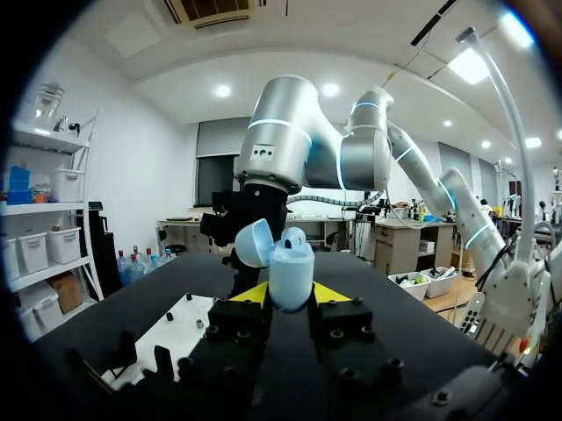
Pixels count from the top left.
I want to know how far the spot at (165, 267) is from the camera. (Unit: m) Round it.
0.48 m
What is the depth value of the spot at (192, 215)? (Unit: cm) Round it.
289 cm
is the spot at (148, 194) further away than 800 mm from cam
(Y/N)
Y
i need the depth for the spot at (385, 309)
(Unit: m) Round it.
0.28 m
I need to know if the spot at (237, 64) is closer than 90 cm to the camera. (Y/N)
N
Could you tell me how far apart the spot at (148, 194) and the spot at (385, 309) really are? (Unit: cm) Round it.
276 cm
